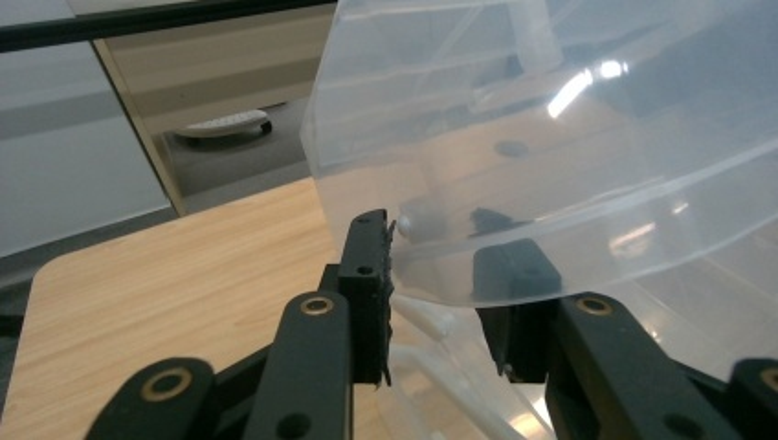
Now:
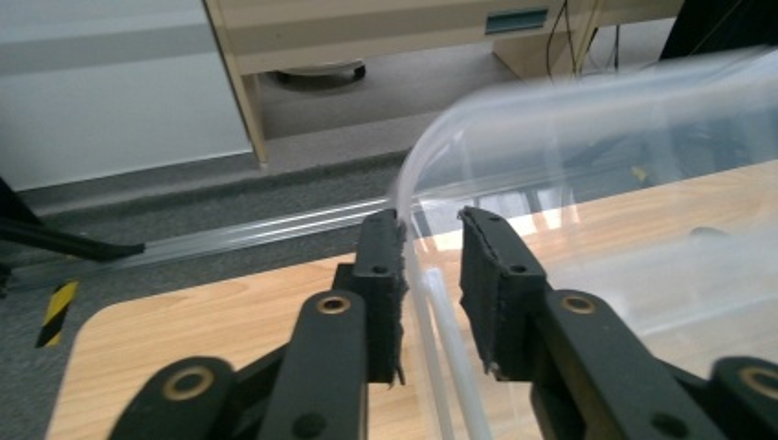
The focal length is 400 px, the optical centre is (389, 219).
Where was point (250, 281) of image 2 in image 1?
[177, 223]
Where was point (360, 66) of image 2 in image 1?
[266, 122]
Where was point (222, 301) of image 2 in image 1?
[156, 238]
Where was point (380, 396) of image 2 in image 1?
[284, 262]
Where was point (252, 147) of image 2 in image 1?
[170, 202]
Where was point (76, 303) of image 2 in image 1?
out of view
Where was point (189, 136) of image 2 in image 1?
[104, 199]
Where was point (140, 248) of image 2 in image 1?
hidden
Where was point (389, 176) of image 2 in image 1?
hidden
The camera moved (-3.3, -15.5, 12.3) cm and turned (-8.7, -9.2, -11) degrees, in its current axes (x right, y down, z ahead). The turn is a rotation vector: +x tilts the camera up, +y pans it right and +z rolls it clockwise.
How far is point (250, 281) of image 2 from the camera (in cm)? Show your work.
Match in image 1: (177, 223)
Lens distortion: small
Without the rotation = (177, 223) rotated by (8.7, 9.2, 11) degrees = (259, 131)
Disparity in y = 131 - 281 = -150 px
Pixels from centre = 131 - 219 = -88 px
Depth = (focal length * move down - pixels from centre * move ahead) / disparity = (400 * (-15.5) - (-88) * 12.3) / (-150) = (-6200 - (-1082.4)) / (-150) = -5117.6 / (-150) = 34.1 cm
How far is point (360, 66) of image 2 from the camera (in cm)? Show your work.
Match in image 1: (266, 122)
Lens distortion: small
Without the rotation = (266, 122) rotated by (8.7, 9.2, 11) degrees = (355, 43)
Disparity in y = 43 - 66 = -23 px
Pixels from centre = 43 - 219 = -176 px
Depth = (focal length * move down - pixels from centre * move ahead) / disparity = (400 * (-15.5) - (-176) * 12.3) / (-23) = (-6200 - (-2164.8)) / (-23) = -4035.2 / (-23) = 175.4 cm
